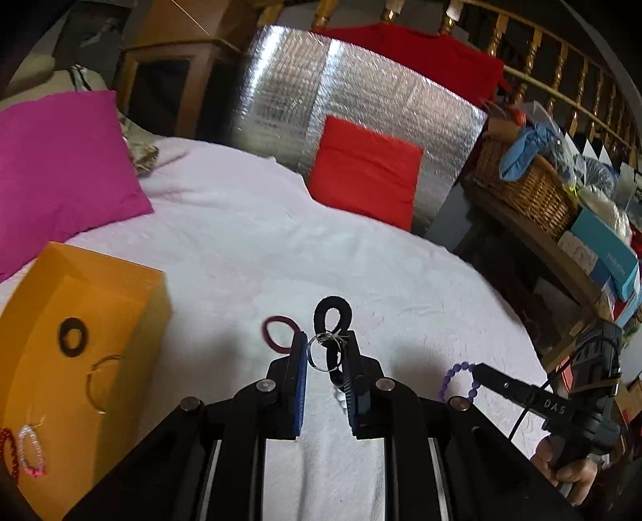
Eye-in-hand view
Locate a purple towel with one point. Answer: Not in this picture
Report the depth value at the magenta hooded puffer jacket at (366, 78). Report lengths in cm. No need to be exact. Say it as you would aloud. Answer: Not visible
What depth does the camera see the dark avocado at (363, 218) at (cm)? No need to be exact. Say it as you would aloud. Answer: Not visible
Point to the silver foil panel. Answer: (281, 92)
Where in the image can you see a red cushion? Answer: (364, 168)
